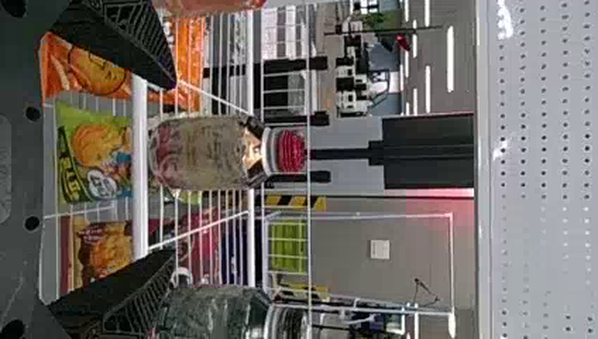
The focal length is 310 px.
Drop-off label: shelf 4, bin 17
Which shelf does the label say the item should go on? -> Shelf 4
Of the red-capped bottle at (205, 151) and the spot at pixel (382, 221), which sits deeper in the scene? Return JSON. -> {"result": "spot at pixel (382, 221)"}
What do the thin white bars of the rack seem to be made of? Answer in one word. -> Metal
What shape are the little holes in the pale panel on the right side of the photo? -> The little holes are round.
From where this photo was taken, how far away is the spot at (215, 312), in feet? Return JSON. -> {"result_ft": 0.9}
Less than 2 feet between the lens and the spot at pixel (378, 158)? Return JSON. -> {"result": false}
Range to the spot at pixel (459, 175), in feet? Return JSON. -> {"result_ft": 4.2}
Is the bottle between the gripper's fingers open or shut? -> It is shut, with its cap on.
